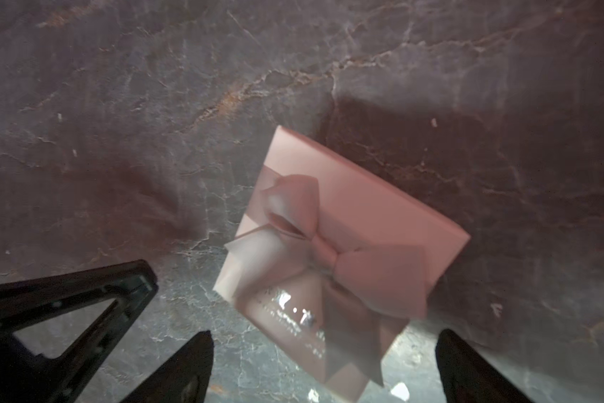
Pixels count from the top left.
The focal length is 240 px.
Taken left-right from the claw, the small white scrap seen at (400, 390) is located 3.9 centimeters right.
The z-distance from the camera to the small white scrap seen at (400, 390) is 12.0 centimeters.
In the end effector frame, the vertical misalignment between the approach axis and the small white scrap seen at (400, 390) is 4.1 centimeters down.
